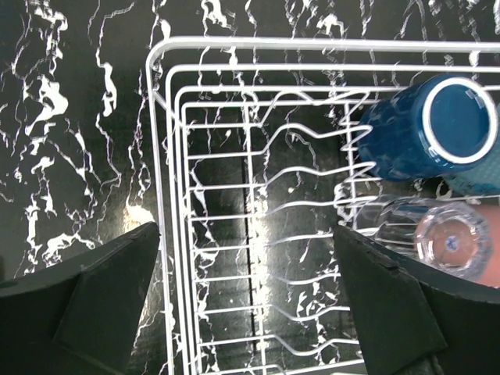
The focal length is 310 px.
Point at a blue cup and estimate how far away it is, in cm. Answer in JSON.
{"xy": [436, 129], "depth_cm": 24.2}
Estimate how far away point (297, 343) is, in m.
0.329
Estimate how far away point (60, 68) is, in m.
0.295
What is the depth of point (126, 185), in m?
0.304
